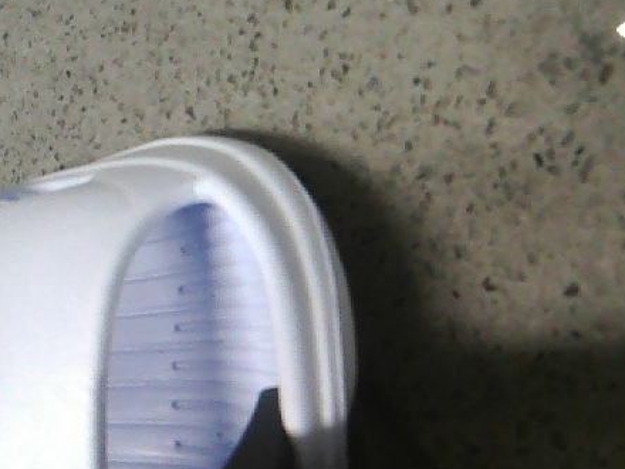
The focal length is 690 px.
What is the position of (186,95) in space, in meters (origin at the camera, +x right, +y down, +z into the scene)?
(-0.031, -0.034, 0.174)

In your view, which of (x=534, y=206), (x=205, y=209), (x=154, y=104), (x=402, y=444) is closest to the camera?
(x=402, y=444)

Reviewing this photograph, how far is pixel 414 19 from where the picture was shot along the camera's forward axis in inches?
5.18

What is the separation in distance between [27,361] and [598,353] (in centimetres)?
9.7

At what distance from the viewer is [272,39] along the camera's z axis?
0.510ft

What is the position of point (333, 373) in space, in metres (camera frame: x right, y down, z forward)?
(0.003, 0.020, 0.101)

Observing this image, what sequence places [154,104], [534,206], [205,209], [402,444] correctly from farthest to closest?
[154,104] > [205,209] > [534,206] > [402,444]

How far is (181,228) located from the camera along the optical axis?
14.5 centimetres

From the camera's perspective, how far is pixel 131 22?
7.48 inches

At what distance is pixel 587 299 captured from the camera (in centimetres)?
10.8

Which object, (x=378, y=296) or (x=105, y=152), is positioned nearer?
(x=378, y=296)

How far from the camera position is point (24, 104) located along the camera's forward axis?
22.5 cm

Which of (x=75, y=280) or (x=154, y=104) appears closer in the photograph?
(x=75, y=280)

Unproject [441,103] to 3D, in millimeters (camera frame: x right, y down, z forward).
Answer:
(23, -24, 127)

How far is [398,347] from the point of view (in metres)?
0.13

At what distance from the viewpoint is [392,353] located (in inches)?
5.11

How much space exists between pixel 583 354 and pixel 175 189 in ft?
0.25

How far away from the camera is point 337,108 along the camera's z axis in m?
0.14

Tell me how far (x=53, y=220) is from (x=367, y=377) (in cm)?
6.8

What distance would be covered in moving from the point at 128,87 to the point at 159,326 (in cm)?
7.2

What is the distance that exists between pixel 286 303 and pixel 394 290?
0.03m

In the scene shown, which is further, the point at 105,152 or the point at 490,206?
the point at 105,152

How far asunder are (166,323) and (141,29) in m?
0.08
